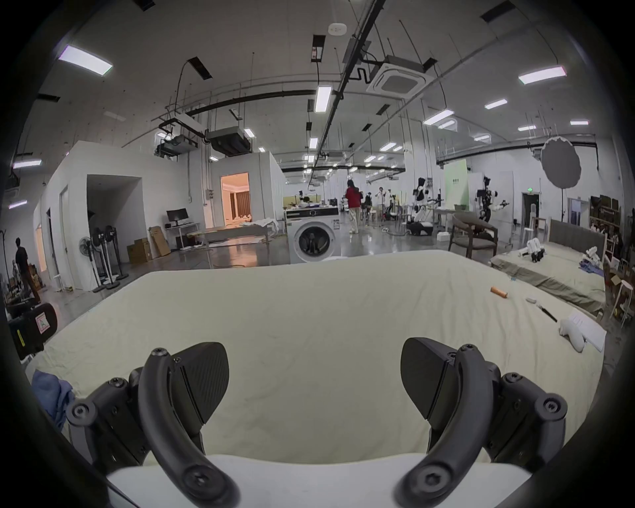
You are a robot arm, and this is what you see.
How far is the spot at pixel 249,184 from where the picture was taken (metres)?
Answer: 6.4
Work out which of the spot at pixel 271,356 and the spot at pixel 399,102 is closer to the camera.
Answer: spot at pixel 271,356
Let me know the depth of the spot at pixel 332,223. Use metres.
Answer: 2.1
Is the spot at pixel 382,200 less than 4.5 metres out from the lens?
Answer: no
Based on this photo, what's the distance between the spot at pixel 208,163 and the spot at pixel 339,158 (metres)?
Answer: 5.6
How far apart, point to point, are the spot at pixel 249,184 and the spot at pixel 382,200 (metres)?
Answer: 5.5
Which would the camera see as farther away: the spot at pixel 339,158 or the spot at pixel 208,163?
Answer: spot at pixel 339,158
